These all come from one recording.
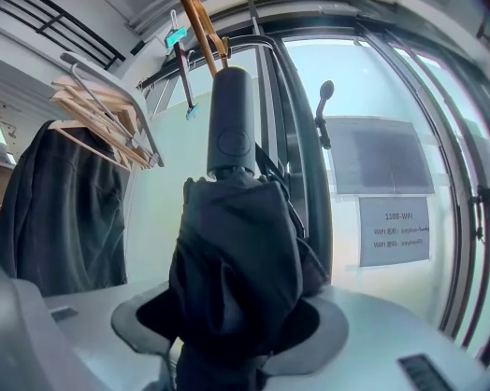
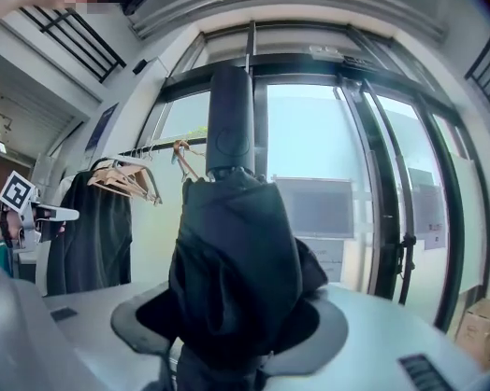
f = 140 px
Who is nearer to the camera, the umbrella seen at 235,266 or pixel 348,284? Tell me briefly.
Should be the umbrella seen at 235,266.

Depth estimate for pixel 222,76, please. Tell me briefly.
Close to 9.2 centimeters.

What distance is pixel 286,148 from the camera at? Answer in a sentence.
It's 79.2 centimeters away.

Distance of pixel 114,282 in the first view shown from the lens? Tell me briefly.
42.0 centimeters.

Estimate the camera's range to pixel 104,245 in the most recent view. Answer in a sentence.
It's roughly 51.3 centimeters from the lens.

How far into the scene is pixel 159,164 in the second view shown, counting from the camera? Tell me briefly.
Close to 97.5 centimeters.

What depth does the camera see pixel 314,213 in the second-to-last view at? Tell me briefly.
Close to 12.6 centimeters.

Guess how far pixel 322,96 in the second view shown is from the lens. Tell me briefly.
Somewhere near 86.3 centimeters.

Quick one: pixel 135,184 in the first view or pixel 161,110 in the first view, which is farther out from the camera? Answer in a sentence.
Pixel 161,110 in the first view is farther.

